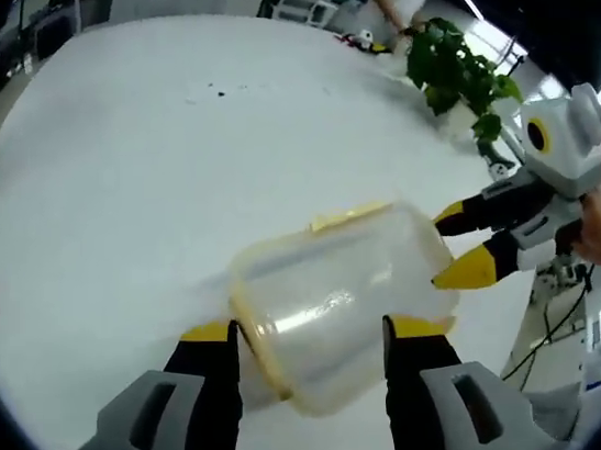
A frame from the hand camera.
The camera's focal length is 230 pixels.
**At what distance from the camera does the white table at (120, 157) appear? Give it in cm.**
approx. 20 cm

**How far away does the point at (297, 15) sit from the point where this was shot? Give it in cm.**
approx. 188 cm

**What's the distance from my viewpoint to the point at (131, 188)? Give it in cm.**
approx. 19 cm

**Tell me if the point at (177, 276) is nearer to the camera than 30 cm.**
yes

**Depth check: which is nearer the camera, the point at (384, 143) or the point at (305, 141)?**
the point at (305, 141)

